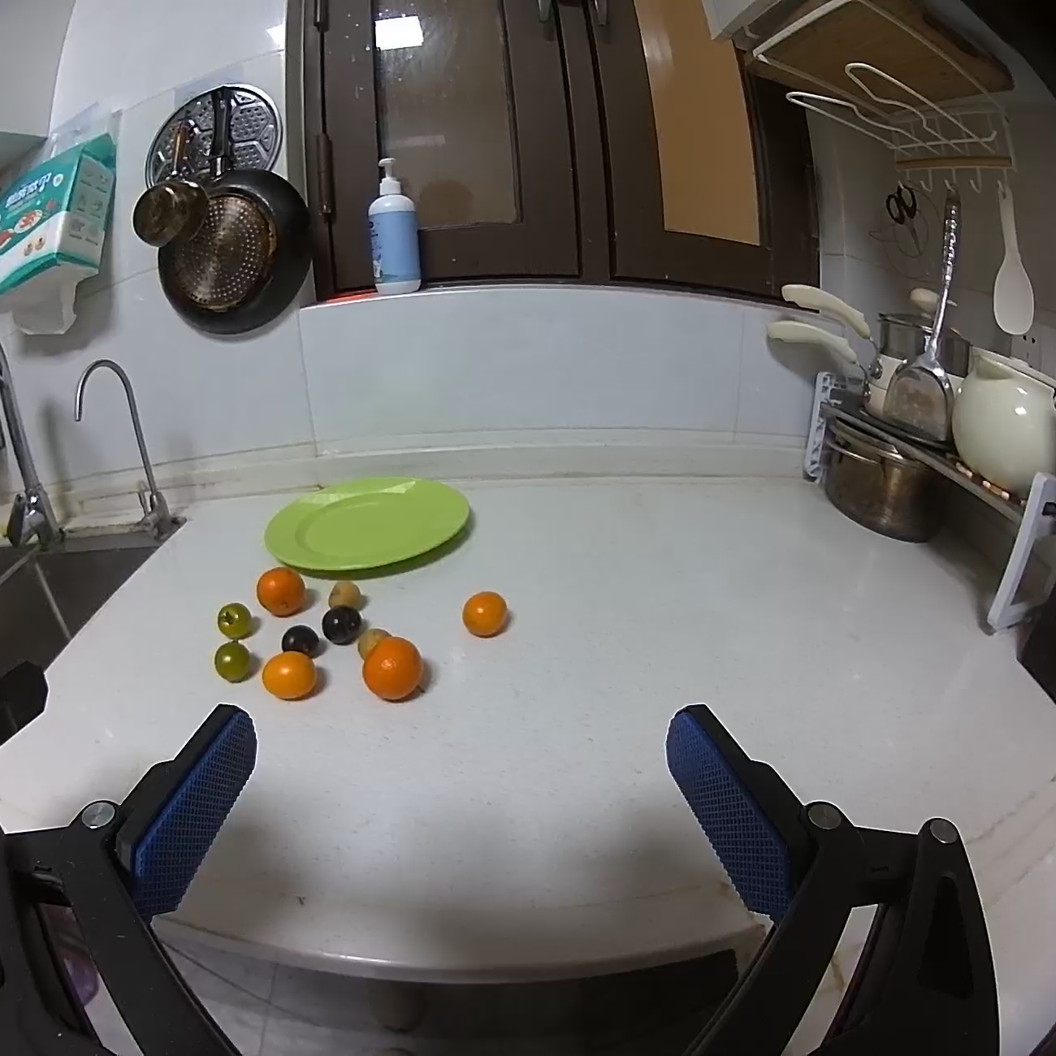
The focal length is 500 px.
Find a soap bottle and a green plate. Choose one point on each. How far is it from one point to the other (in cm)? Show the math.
Soap bottle: pixel (393, 214), depth ≈ 49.9 cm
Green plate: pixel (370, 522), depth ≈ 54.5 cm
Gap in the image plane ≈ 37.7 cm
Depth gap = 54.5 − 49.9 = 4.6 cm
Total distance = √(gap in the image plane² + depth gap²) = √(37.7² + 4.6²) = 38.0 cm
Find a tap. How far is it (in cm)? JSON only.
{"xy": [32, 511], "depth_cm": 58.2}
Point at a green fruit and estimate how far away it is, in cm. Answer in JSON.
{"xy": [235, 617], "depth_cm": 36.9}
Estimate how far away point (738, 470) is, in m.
0.625
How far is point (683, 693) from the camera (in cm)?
30.0
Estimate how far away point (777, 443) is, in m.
0.612
